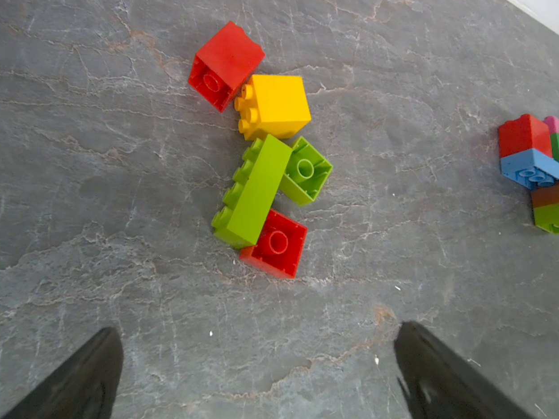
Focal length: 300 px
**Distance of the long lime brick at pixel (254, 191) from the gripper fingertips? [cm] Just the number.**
9.2

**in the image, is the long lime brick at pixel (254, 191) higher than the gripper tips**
yes

